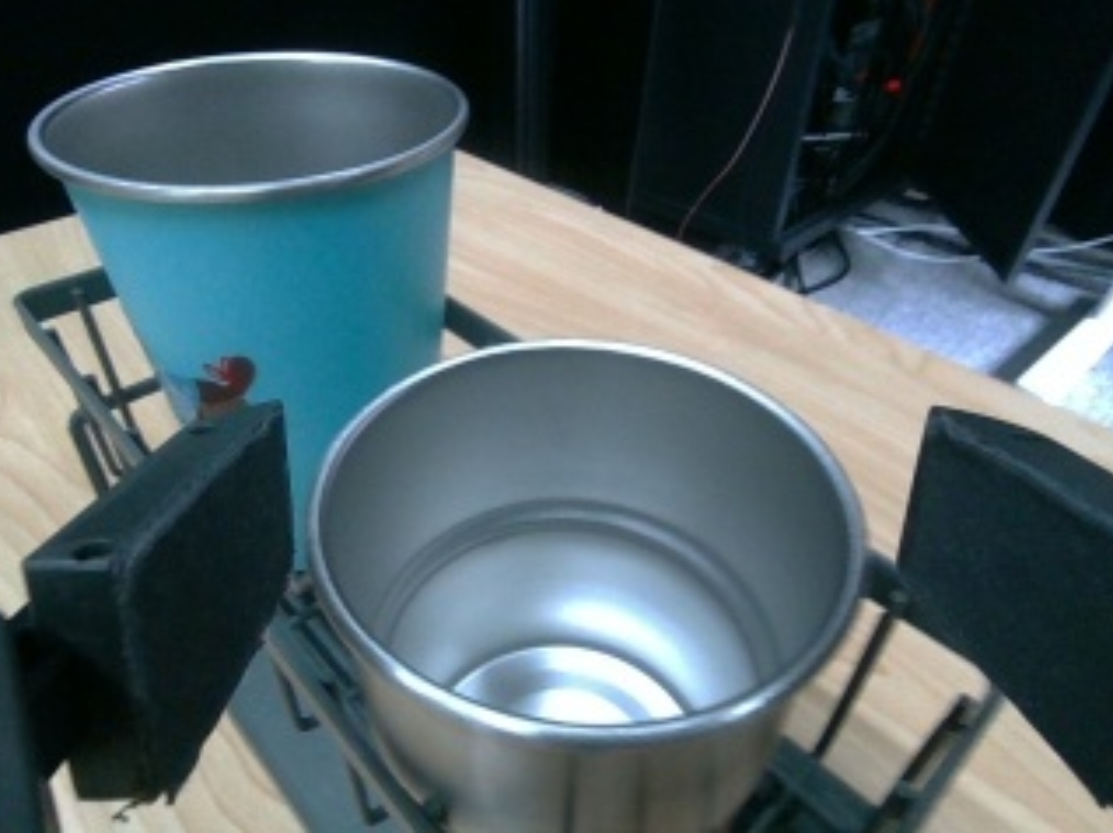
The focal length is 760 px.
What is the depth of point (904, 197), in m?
1.986
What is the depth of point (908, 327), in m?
1.538
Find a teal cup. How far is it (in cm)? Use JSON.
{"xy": [250, 166], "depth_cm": 19.3}
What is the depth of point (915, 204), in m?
1.964
